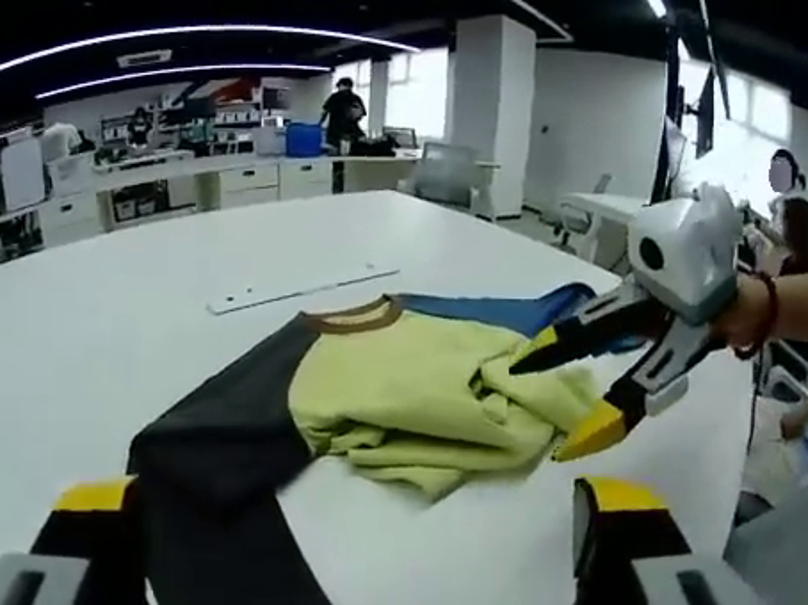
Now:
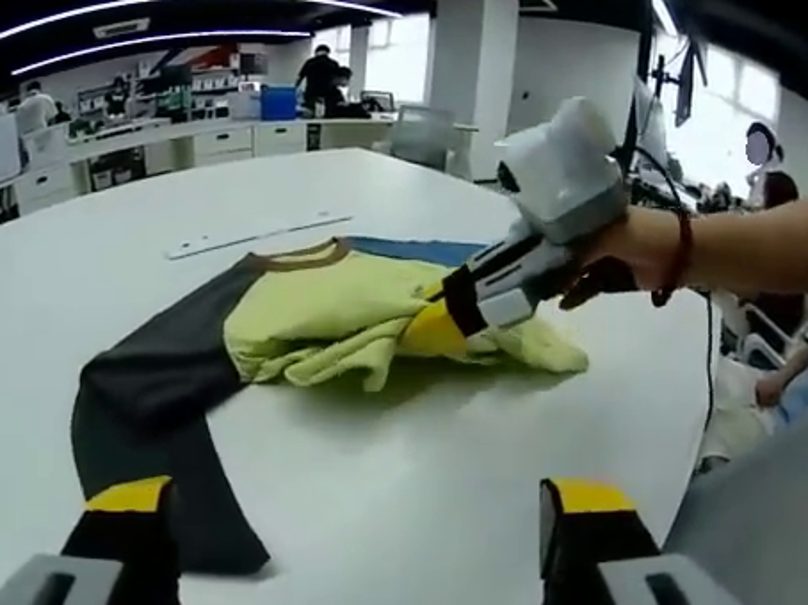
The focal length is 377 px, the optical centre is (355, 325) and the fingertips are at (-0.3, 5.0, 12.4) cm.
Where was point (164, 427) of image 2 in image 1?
[233, 509]
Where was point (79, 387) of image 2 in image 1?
[129, 458]
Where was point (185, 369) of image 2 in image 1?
[251, 444]
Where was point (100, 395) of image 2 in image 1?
[157, 471]
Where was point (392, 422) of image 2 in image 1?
[467, 501]
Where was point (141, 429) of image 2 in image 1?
[207, 510]
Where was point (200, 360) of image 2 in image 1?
[265, 434]
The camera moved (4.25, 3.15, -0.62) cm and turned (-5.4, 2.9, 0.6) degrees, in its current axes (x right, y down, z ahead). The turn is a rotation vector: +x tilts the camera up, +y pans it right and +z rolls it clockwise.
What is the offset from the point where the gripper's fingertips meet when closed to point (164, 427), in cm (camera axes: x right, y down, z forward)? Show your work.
In image 1: (233, 509)
Lens distortion: too large to triangulate
Depth ~ 23.0 cm
Right of the camera ~ -13.2 cm
Down from the camera ~ 7.1 cm
From the fingertips = (right, down, depth) - fingertips = (-13.2, 7.1, 23.0) - (-0.3, 5.0, 12.4) = (-12.9, 2.1, 10.6) cm
Is that point where the fingertips would close? no
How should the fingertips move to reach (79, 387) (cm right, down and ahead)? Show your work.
In image 1: (129, 458)
Lens distortion: too large to triangulate
Depth ~ 24.8 cm
Right of the camera ~ -23.0 cm
Down from the camera ~ 5.1 cm
From the fingertips = (right, down, depth) - fingertips = (-23.0, 5.1, 24.8) - (-0.3, 5.0, 12.4) = (-22.7, 0.1, 12.4) cm
Is that point where the fingertips would close? no
